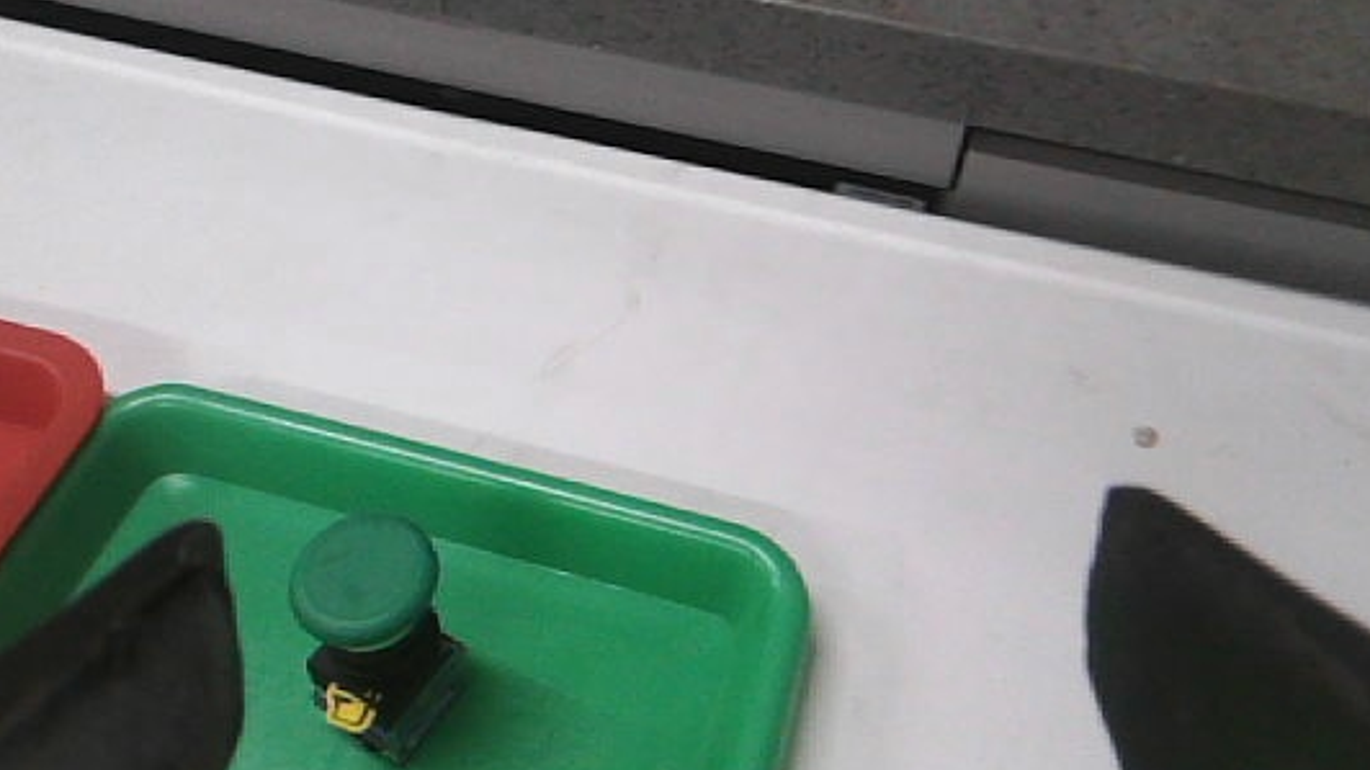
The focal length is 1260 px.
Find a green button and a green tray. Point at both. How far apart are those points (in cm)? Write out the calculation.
Green button: at (366, 578), depth ≈ 33.3 cm
Green tray: at (601, 766), depth ≈ 37.7 cm
Gap in the image plane ≈ 9.0 cm
Depth gap = 37.7 − 33.3 = 4.4 cm
Straight-line distance = √(gap in the image plane² + depth gap²) = √(9.0² + 4.4²) = 10.0 cm
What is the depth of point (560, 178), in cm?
55.6
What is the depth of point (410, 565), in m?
0.336
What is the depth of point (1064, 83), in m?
0.471
